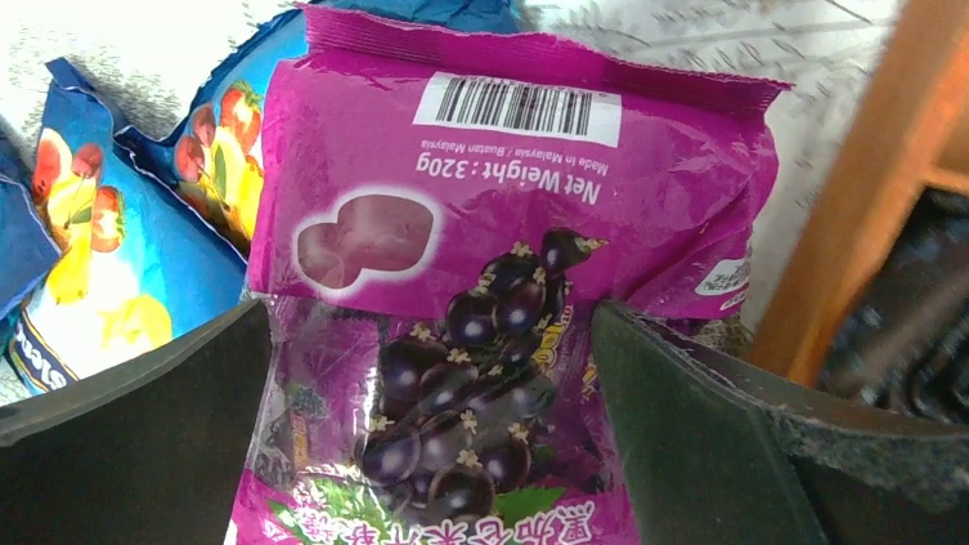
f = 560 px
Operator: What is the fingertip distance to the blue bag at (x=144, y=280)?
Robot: That's about 146 millimetres.
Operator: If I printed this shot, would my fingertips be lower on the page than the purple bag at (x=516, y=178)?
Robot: Yes.
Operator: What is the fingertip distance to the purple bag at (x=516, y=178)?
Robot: That's about 44 millimetres.
